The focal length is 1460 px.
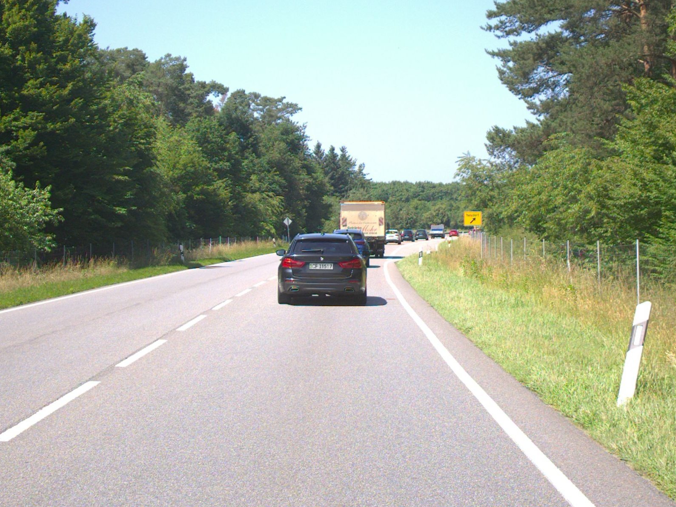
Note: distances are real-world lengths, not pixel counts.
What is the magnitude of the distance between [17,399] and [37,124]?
44.3 m

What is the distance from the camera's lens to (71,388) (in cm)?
1390

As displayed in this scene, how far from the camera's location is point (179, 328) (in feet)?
73.5

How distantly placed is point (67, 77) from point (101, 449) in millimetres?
47643

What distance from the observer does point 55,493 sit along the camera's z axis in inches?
329

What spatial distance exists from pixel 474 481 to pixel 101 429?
343cm

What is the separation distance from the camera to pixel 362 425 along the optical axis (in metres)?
11.4

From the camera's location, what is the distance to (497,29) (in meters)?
71.6

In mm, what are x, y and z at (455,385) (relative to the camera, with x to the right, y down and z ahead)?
(1169, 1299, 14503)

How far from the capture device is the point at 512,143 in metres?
59.2

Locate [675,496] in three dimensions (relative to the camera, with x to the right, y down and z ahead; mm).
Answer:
(1950, 1393, 8439)

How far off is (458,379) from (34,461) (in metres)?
6.36

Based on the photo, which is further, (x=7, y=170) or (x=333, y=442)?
(x=7, y=170)

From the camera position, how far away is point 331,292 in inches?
1142

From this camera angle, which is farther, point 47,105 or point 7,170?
point 47,105

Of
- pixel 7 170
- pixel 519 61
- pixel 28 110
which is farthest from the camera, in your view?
pixel 519 61

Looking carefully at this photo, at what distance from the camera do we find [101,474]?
29.8 ft

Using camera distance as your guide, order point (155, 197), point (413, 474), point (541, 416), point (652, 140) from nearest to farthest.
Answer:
point (413, 474) < point (541, 416) < point (652, 140) < point (155, 197)

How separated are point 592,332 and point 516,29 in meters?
54.2

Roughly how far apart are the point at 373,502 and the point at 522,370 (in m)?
7.54

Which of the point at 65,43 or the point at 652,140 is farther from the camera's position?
the point at 65,43

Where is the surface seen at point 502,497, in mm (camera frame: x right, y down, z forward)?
(948, 1398, 8406)

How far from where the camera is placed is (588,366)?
15286mm
